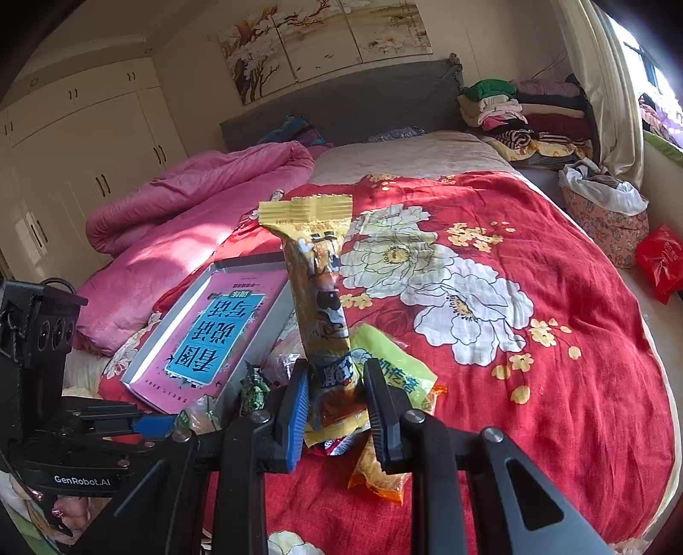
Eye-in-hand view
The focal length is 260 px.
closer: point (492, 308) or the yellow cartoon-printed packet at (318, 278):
yellow cartoon-printed packet at (318, 278)
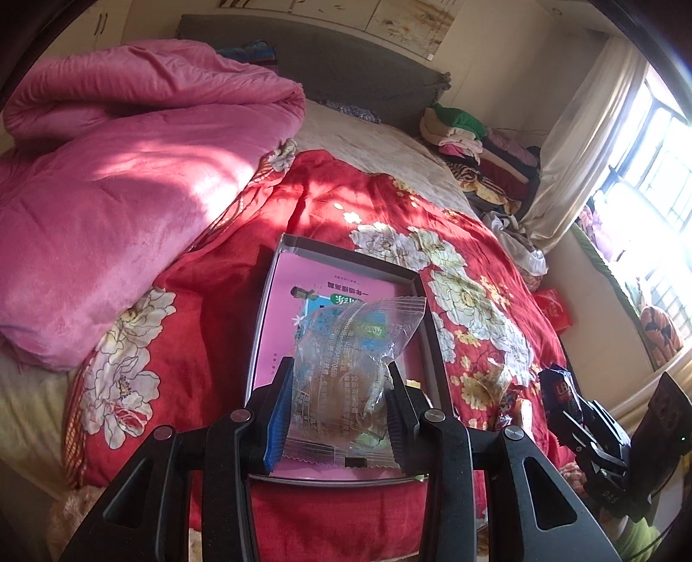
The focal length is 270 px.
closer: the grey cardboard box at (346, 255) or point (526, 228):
grey cardboard box at (346, 255)
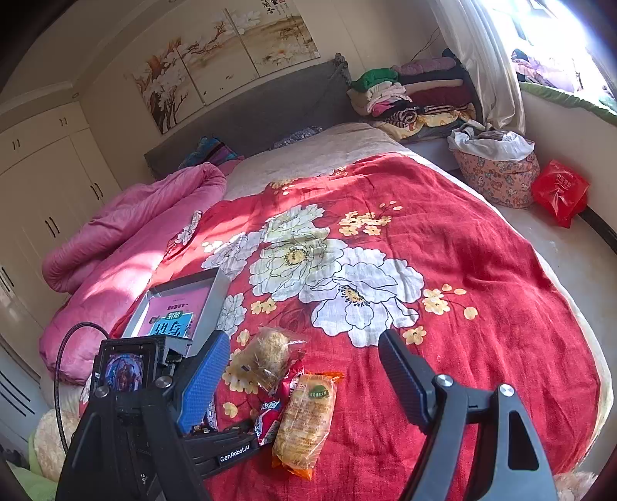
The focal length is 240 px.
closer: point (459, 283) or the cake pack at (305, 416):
cake pack at (305, 416)
